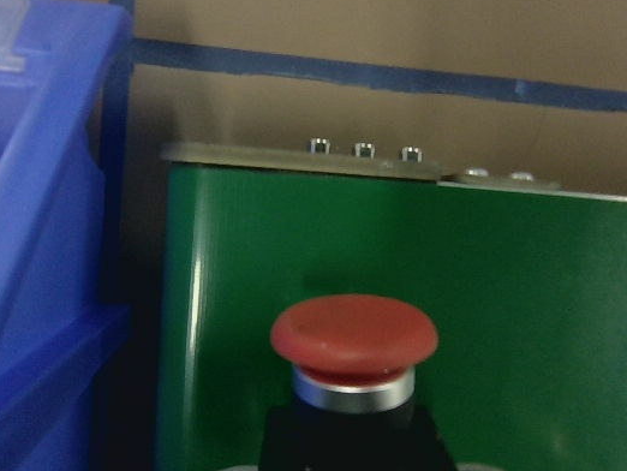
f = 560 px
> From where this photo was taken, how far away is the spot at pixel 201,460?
Estimated at 172 mm.
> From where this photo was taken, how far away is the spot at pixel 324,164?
Estimated at 169 mm.
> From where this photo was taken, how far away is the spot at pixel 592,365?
Estimated at 185 mm.
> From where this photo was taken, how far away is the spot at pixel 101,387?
Estimated at 236 mm.
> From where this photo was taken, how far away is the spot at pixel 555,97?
Estimated at 249 mm.
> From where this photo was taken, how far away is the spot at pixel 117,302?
Estimated at 231 mm.
